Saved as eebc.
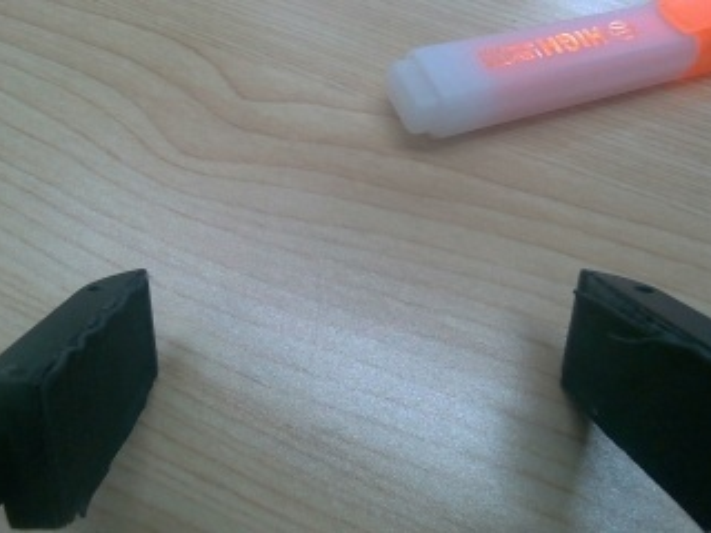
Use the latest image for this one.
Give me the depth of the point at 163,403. It's about 9.5 cm away.
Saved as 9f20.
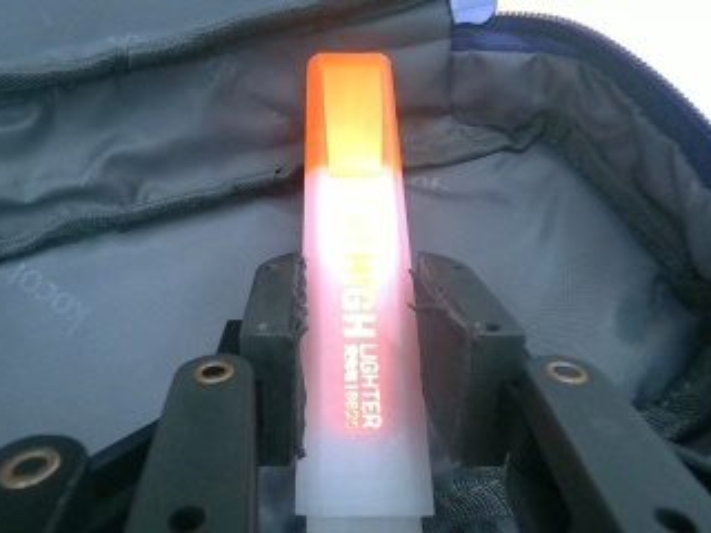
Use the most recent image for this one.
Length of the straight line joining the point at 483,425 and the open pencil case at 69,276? approx 10.7 cm
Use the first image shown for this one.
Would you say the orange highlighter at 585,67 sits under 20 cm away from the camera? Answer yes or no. yes
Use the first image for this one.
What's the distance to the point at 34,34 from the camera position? 14.3 cm, roughly.
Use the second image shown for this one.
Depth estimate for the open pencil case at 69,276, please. It's 12.1 cm away.
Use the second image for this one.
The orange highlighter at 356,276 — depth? Approximately 8.9 cm.
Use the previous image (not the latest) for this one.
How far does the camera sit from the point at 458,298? About 11.0 cm from the camera.
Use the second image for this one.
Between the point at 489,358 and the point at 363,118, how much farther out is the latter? I'd say 3.2 cm.
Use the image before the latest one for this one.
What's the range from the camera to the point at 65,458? It's about 5.8 cm away.
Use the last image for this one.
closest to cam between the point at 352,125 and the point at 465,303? The closer one is the point at 465,303.
